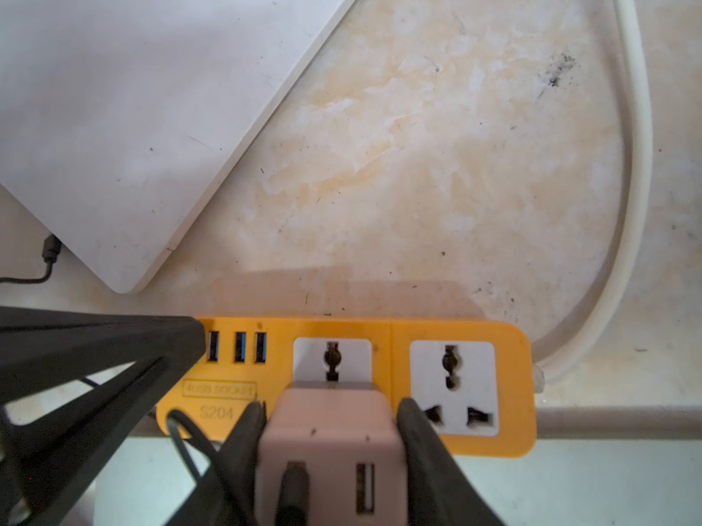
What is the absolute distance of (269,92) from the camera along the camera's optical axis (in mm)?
161

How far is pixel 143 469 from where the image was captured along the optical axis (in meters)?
0.140

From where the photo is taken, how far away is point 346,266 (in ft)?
0.537

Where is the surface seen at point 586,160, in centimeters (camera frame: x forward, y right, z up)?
(16.9, 12.5, 5.1)

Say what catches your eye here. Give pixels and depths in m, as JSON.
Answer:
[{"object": "beige charger", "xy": [327, 445], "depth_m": 0.079}]

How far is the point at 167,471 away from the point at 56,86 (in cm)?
21.6

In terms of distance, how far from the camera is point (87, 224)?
15.5 centimetres

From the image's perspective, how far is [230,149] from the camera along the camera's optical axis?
0.157 metres

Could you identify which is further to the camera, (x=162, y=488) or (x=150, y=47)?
(x=150, y=47)

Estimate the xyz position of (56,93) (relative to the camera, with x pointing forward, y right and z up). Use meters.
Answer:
(0.164, -0.179, 0.096)

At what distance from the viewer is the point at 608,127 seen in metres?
0.171

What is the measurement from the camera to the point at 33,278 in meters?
0.164

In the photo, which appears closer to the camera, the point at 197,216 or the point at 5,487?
the point at 5,487

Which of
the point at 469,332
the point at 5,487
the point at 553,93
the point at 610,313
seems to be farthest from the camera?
the point at 553,93

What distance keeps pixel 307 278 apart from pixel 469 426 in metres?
0.098

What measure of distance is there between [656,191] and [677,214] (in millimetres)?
14

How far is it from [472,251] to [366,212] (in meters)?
0.059

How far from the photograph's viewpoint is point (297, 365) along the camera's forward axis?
0.128 m
